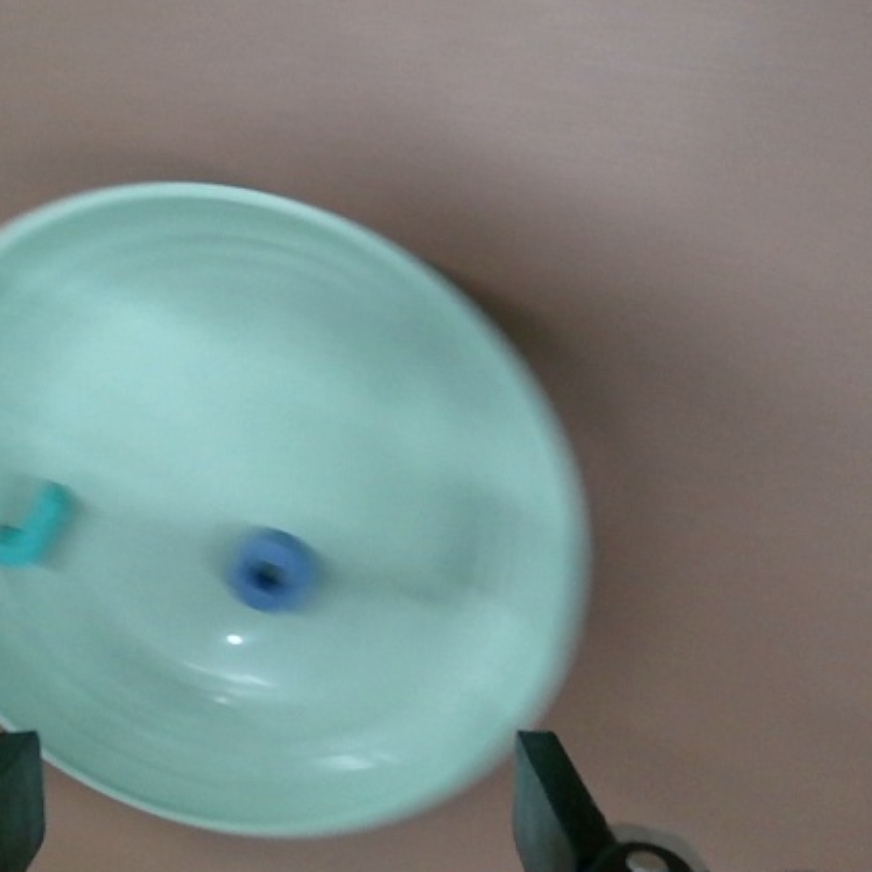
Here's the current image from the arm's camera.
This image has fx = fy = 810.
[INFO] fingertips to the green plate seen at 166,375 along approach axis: 0.07 metres
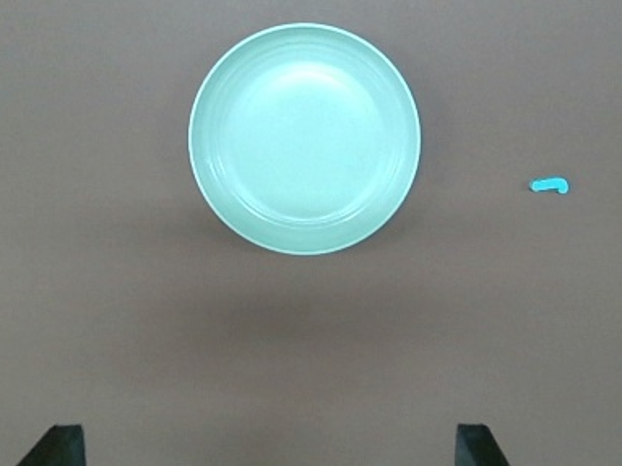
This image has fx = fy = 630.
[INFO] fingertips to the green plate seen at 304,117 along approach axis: 0.40 metres
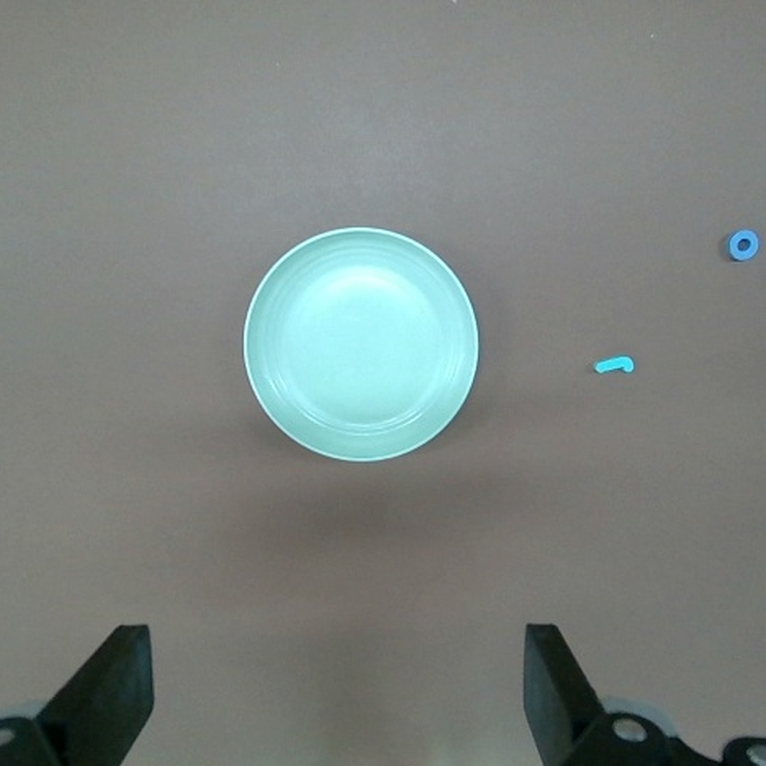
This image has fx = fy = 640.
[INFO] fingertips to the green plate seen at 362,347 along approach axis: 0.40 metres
